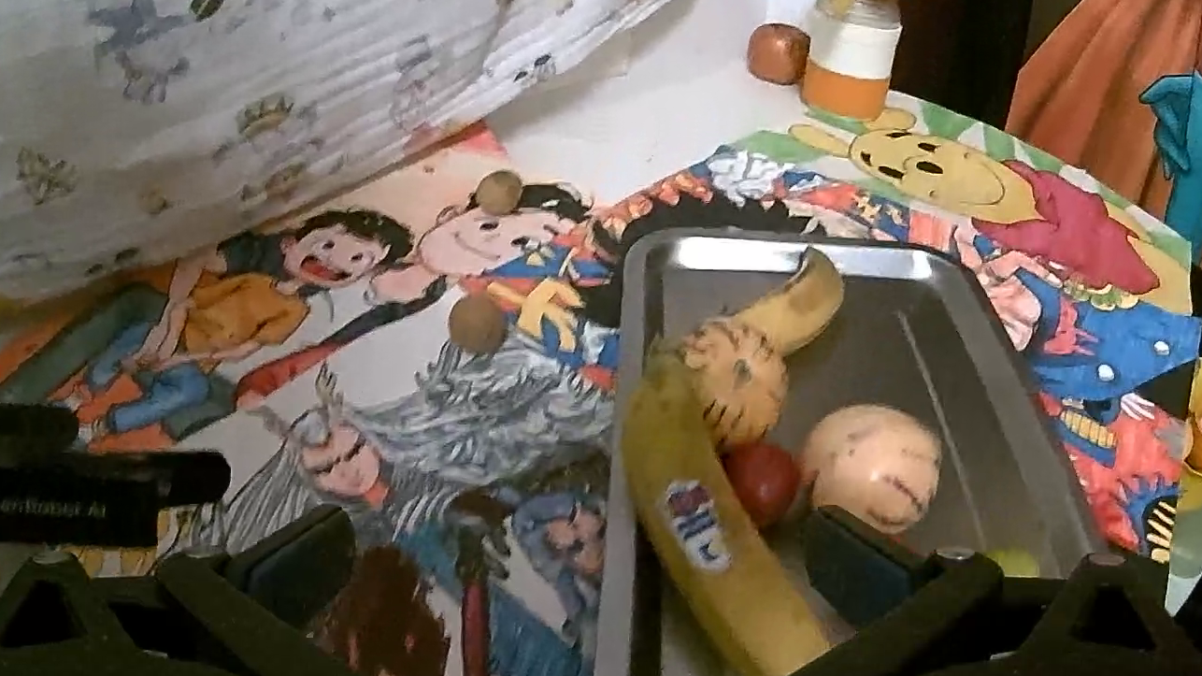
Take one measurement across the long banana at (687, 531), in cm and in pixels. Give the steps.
Actual size ~ 3.2 cm
Edges: (655, 548), (739, 504)
Size in pixels = sqrt((739 - 655)**2 + (548 - 504)**2) = 95 px
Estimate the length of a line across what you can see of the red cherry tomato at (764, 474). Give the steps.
Actual size ~ 3.0 cm
Edges: (746, 443), (786, 513)
Size in pixels = sqrt((786 - 746)**2 + (513 - 443)**2) = 81 px
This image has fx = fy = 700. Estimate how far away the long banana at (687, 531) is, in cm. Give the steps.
Distance = focal length * actual size / size in pixels = 700 * 3.2 / 95 = 23.6 cm
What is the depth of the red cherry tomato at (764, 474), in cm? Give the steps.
Distance = focal length * actual size / size in pixels = 700 * 3.0 / 81 = 25.9 cm
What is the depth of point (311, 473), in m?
0.269
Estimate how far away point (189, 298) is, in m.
0.354
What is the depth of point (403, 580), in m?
0.228
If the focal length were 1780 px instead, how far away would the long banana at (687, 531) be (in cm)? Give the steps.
Distance = focal length * actual size / size in pixels = 1780 * 3.2 / 95 = 60.0 cm
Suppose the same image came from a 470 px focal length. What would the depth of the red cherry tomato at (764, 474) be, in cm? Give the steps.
Distance = focal length * actual size / size in pixels = 470 * 3.0 / 81 = 17.4 cm
